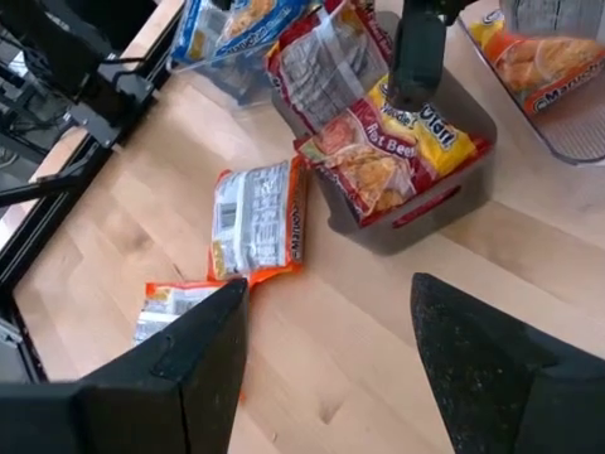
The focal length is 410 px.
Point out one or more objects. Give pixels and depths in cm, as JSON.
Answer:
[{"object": "orange packet", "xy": [551, 57], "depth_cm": 34.3}, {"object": "grey bin", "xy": [463, 177], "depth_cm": 29.8}]

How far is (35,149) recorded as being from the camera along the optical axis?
1780 millimetres

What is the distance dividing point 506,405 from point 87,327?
578mm

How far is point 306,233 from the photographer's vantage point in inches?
16.85

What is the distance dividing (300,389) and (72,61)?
53.3 centimetres

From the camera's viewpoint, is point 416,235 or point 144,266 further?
point 144,266

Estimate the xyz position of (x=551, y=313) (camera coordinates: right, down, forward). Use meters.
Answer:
(0.182, 0.063, 0.302)

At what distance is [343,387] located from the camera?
0.35 m

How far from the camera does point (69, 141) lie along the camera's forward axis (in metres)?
0.74

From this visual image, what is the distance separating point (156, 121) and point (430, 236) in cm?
46.9

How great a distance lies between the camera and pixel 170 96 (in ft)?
2.11

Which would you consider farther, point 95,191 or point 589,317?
point 95,191

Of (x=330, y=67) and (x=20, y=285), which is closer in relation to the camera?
(x=330, y=67)

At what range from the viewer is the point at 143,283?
1.698ft

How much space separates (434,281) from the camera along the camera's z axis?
0.331 ft

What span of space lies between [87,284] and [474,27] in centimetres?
57.1

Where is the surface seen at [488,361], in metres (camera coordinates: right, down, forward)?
(0.032, 0.023, 0.072)

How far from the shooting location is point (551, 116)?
354 mm
